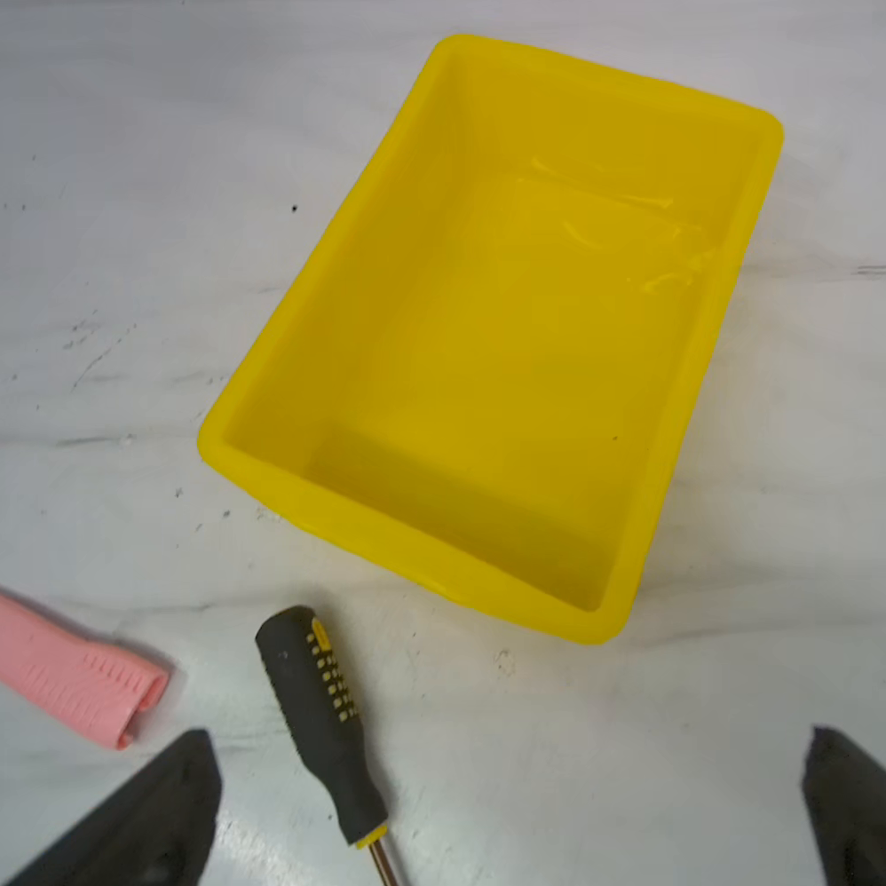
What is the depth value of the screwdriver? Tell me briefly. Depth: 25.1 cm.
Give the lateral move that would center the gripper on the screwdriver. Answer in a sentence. It comes to 9.4 cm to the left.
